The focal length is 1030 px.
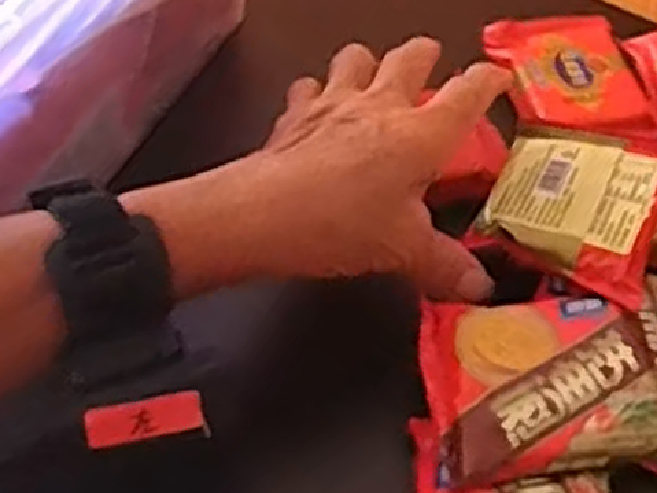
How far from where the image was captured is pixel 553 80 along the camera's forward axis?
50.2 cm

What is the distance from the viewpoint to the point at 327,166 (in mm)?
363

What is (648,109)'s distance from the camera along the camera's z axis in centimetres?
48.3

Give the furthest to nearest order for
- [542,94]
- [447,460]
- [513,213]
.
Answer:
[542,94], [513,213], [447,460]

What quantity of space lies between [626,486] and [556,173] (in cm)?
13.3

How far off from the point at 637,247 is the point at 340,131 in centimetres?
12.9

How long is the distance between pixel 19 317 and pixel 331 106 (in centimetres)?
14.7

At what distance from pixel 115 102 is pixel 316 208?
13.5 centimetres

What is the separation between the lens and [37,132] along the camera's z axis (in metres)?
0.39

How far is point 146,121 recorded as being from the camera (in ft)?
1.60

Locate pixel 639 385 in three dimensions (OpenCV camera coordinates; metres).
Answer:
(0.113, 0.050, 0.373)

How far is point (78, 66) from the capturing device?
0.39m

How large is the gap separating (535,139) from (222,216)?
0.589ft

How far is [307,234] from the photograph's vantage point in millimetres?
353

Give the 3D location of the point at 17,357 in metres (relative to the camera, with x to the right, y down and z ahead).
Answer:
(-0.098, 0.035, 0.327)

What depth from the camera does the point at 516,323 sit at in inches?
15.17

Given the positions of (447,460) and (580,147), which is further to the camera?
(580,147)

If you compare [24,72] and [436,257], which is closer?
[24,72]

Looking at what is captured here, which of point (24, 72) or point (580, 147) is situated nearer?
point (24, 72)

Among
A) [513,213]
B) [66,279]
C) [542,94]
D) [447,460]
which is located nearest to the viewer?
[66,279]

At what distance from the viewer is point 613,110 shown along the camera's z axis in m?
0.49

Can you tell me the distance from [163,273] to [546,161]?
0.19 m

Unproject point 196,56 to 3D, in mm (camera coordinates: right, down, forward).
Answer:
(-65, -94, 516)
